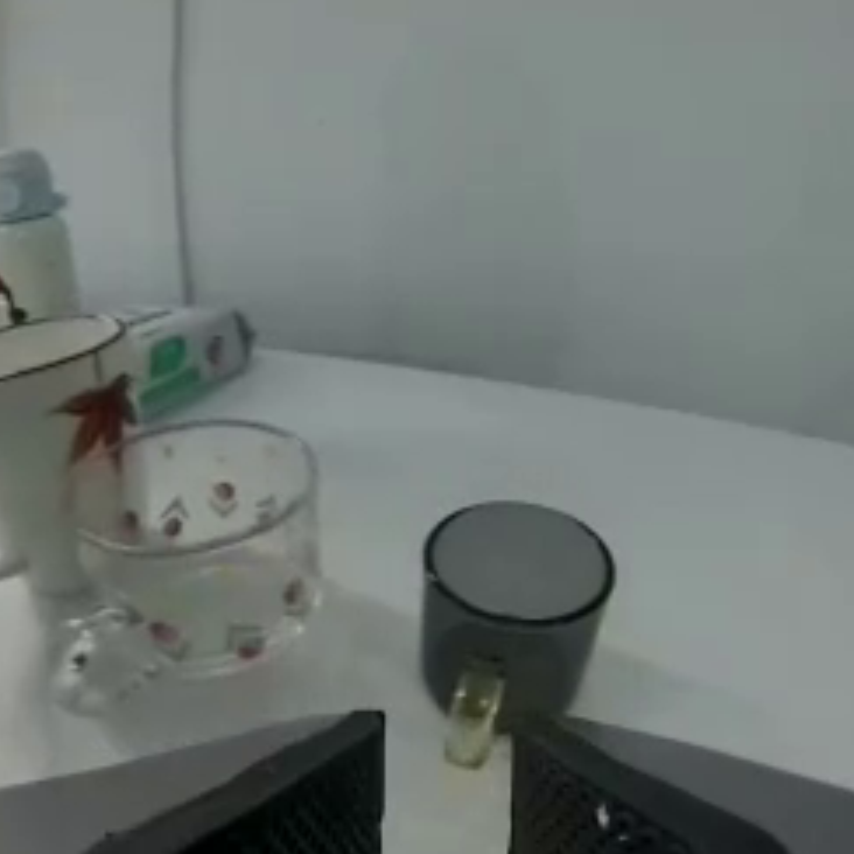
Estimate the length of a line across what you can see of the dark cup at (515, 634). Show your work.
Real size ≈ 6.3 cm
Edges: (512, 719), (520, 502)
Size in the image = √((520 − 512)² + (719 − 502)²) = 217 px
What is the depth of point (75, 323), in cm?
19.0
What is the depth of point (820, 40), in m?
0.331
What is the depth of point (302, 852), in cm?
7.5
